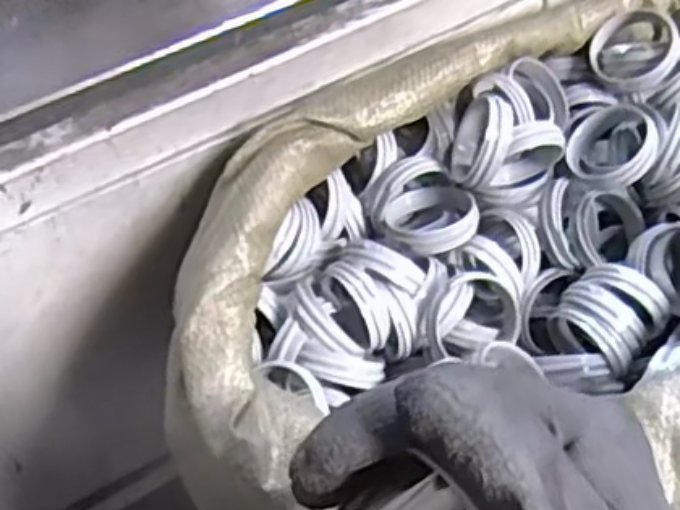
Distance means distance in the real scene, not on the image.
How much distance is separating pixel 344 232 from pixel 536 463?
1.117ft

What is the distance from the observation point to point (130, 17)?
509 mm

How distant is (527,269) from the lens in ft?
1.852

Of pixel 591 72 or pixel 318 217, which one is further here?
pixel 591 72

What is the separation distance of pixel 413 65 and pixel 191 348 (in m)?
0.224

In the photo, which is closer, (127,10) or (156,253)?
(127,10)

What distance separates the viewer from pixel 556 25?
60.8 centimetres

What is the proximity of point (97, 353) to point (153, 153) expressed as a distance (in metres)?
0.180

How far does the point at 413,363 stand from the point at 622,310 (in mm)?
133

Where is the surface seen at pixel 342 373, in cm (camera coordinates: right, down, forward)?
(0.2, 6.8, 52.1)

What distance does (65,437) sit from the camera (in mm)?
705

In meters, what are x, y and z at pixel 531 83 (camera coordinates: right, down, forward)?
(0.133, -0.118, 0.626)

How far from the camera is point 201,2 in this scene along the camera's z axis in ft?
1.693

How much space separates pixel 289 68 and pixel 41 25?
137mm

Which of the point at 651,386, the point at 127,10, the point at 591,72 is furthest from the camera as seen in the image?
the point at 591,72

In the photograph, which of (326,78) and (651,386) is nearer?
(651,386)

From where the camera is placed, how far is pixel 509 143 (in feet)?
1.820

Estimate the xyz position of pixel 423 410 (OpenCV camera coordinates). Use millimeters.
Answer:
(24, 44, 259)

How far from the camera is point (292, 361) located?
1.700 feet

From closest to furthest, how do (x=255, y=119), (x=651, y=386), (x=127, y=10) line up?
(x=651, y=386) → (x=127, y=10) → (x=255, y=119)

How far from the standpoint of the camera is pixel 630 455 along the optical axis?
0.878ft

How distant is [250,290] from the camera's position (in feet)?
1.653
